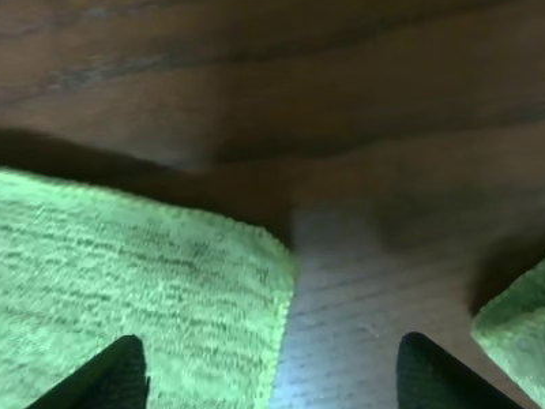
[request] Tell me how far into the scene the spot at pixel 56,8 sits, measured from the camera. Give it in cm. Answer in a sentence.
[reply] The spot at pixel 56,8 appears at a camera distance of 10.7 cm.
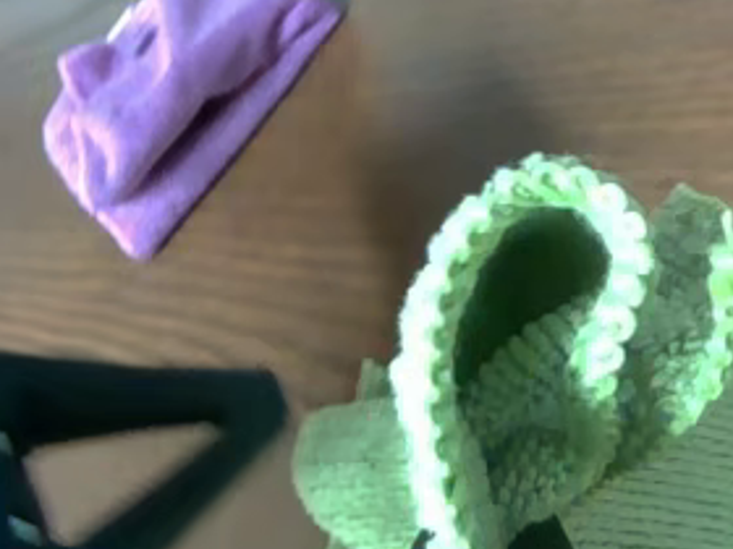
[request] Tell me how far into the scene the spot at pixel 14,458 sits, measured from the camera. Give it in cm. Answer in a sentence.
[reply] The spot at pixel 14,458 appears at a camera distance of 18.7 cm.
